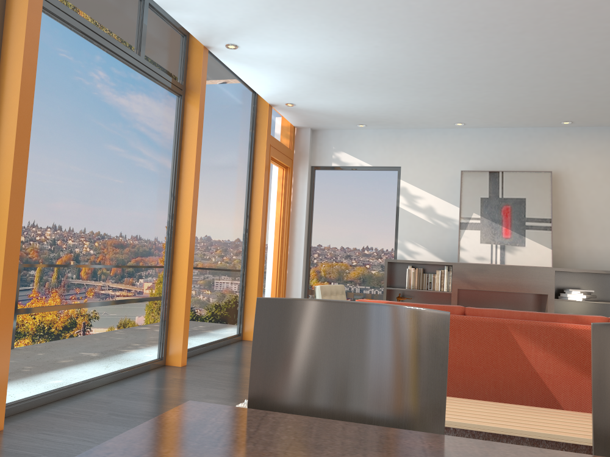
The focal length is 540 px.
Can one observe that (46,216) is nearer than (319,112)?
Yes

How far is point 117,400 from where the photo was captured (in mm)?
3871

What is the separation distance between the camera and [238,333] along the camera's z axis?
23.0ft

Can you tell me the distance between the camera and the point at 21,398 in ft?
11.5

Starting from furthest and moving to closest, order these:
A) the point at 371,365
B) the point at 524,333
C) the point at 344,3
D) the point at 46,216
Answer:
the point at 344,3 > the point at 46,216 > the point at 524,333 > the point at 371,365

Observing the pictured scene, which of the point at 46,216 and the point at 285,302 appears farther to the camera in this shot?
the point at 46,216

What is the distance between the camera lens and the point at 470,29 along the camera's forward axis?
4.67 metres

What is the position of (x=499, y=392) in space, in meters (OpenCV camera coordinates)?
(1.12, 0.94, 3.11)

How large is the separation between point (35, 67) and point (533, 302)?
6.11 meters

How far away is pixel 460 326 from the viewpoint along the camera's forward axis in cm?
312

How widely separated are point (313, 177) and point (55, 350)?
5.36 m

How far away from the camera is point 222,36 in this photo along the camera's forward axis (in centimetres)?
511

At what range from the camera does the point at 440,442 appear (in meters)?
1.11

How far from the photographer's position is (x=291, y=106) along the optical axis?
7318 mm

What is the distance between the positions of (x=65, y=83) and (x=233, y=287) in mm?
3574

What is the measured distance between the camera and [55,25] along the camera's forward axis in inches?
144

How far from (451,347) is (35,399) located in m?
2.70

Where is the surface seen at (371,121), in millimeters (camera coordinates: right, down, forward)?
(969, -1553, 7836)

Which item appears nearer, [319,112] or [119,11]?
[119,11]

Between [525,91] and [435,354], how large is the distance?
18.7 ft

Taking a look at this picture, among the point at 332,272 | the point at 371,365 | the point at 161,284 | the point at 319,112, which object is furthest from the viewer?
the point at 332,272

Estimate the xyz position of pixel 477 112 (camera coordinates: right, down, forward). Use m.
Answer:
(2.27, -1.53, 7.10)

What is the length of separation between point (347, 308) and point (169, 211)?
406 cm
